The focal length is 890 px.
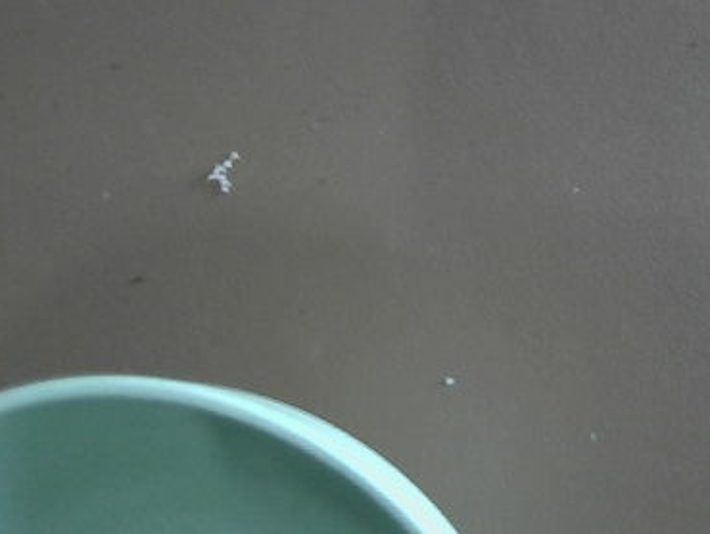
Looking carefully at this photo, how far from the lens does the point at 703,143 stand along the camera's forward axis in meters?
0.172

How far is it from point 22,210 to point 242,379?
63 mm

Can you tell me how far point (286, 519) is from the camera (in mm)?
184

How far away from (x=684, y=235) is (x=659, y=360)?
2.6cm

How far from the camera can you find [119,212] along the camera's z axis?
0.657 ft

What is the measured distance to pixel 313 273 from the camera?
0.626 ft

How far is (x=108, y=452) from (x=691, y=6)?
0.480ft

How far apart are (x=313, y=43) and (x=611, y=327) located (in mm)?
86

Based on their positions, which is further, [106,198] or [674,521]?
[106,198]

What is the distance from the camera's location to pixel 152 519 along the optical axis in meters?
0.188

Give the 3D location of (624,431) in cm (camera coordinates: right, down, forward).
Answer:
(5.4, 3.3, 17.7)

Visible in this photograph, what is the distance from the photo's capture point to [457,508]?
0.185m

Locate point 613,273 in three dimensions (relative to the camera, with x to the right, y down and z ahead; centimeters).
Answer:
(5.2, 0.2, 17.7)

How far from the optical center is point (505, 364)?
182mm

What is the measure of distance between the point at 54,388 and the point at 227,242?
4.4 cm

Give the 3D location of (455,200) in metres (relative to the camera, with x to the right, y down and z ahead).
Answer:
(0.021, -0.014, 0.183)

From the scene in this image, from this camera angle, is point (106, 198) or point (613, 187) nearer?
point (613, 187)

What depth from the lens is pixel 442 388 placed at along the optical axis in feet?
0.608

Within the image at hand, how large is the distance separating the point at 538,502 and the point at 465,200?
63 millimetres

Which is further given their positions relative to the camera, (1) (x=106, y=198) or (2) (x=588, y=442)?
(1) (x=106, y=198)

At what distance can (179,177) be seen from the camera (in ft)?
0.646
